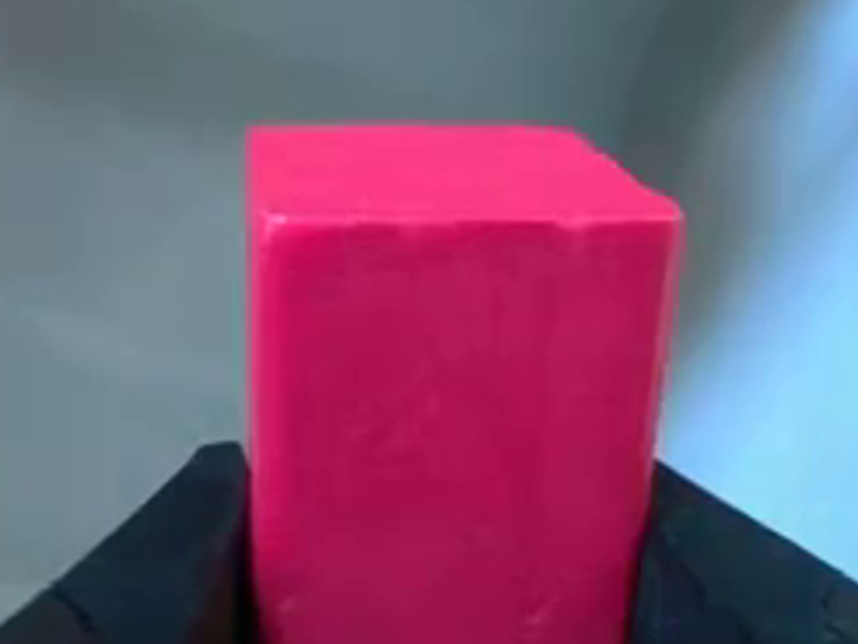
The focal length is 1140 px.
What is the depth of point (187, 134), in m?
0.179
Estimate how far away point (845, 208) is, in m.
0.177
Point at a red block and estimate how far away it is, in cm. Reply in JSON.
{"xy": [464, 260], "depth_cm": 7.8}
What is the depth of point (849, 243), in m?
0.176
